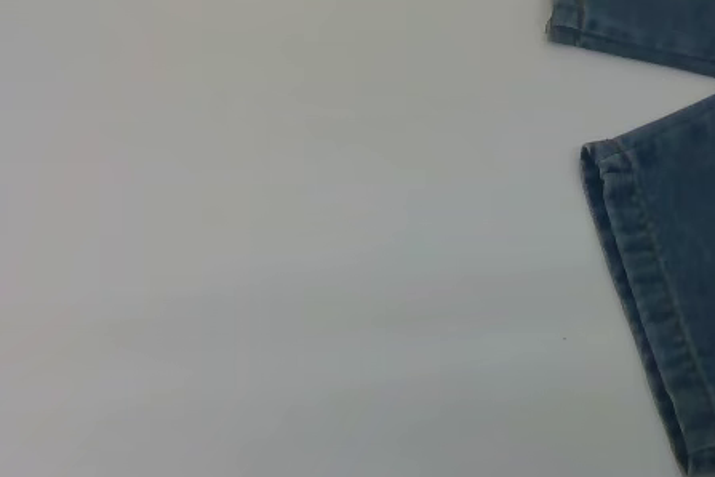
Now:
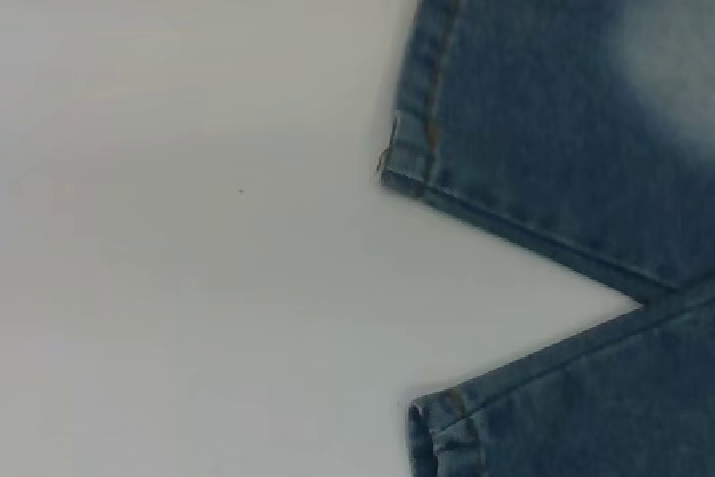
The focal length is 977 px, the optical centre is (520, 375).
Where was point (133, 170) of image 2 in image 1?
[401, 61]
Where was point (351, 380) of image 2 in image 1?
[543, 151]
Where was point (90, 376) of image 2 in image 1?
[388, 167]
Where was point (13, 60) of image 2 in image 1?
[327, 15]
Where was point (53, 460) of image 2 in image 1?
[372, 211]
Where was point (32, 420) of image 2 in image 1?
[358, 192]
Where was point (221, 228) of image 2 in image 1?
[455, 83]
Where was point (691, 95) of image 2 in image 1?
out of view
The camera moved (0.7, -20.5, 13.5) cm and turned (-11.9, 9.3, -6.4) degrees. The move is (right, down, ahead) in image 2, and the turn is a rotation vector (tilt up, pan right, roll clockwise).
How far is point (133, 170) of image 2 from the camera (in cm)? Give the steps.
In image 1: (401, 61)
Lens distortion: small
Without the rotation = (401, 61) rotated by (11.9, -9.3, 6.4) degrees = (268, -221)
Shift in y = -221 - 170 = -391 px
Pixels from centre = -221 - 375 = -596 px
Depth = (focal length * move down - pixels from centre * move ahead) / shift = (977 * (-20.5) - (-596) * 13.5) / (-391) = (-20028.5 - (-8046)) / (-391) = -11982.5 / (-391) = 30.6 cm
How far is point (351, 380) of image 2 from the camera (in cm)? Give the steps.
In image 1: (543, 151)
Lens distortion: small
Without the rotation = (543, 151) rotated by (11.9, -9.3, 6.4) degrees = (418, -84)
Shift in y = -84 - 380 = -464 px
Pixels from centre = -84 - 375 = -459 px
Depth = (focal length * move down - pixels from centre * move ahead) / shift = (977 * (-20.5) - (-459) * 13.5) / (-464) = (-20028.5 - (-6196.5)) / (-464) = -13832 / (-464) = 29.8 cm
